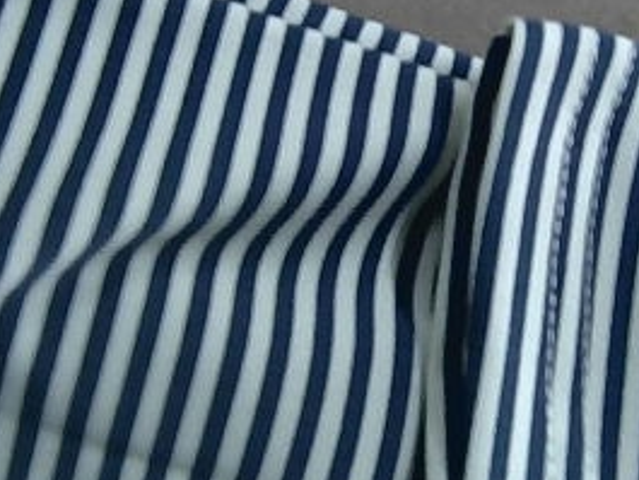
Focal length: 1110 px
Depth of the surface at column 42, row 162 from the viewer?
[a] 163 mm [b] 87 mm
[a]
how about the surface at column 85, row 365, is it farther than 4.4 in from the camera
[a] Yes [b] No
[a]
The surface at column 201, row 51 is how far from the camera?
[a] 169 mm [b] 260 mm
[a]
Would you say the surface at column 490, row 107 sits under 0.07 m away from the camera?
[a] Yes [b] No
[b]
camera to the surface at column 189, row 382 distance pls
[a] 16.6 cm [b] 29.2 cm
[a]
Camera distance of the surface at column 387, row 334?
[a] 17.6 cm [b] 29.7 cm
[a]
